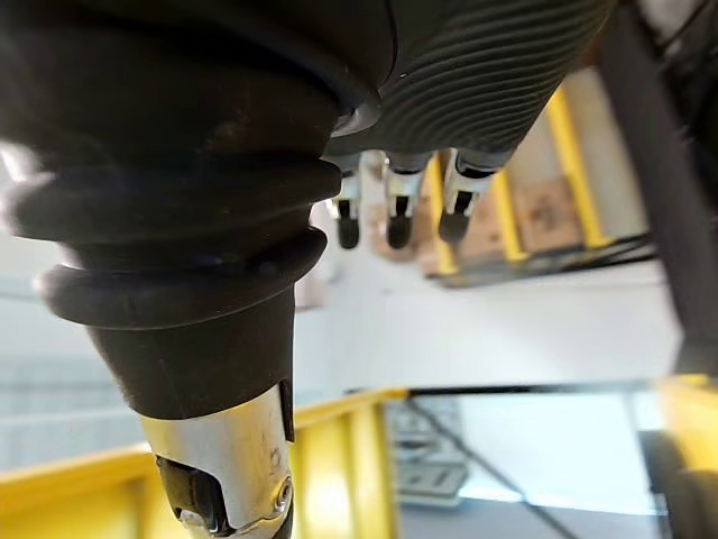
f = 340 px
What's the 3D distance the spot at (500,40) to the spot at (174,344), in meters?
0.091 metres
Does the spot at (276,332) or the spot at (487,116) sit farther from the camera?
the spot at (487,116)
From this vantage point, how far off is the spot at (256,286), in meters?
0.063 metres
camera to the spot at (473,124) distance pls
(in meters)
0.104 metres
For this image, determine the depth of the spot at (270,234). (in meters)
0.064 metres
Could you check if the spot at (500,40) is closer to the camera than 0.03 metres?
no
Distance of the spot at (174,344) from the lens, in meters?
0.064 metres
